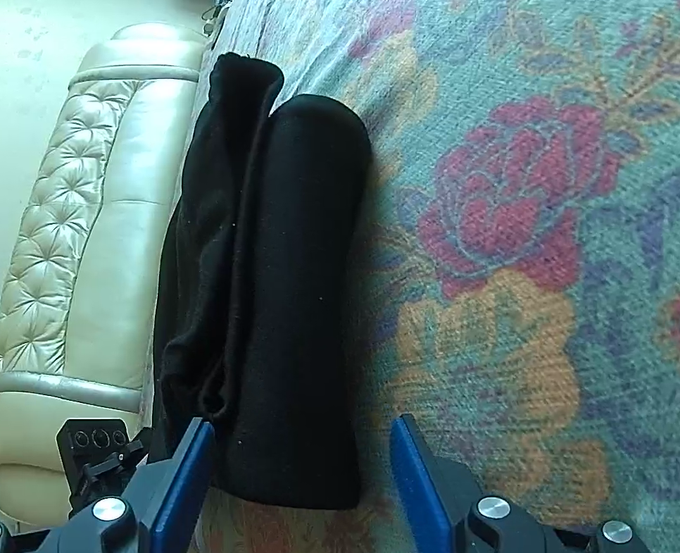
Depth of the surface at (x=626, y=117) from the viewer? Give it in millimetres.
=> I'd say 68 mm.
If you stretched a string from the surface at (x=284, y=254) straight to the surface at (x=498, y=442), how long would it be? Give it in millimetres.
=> 92 mm
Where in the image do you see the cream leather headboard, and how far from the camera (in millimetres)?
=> (x=79, y=256), 1253 mm
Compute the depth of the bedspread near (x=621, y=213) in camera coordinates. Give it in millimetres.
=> The bedspread near (x=621, y=213) sits about 69 mm away.
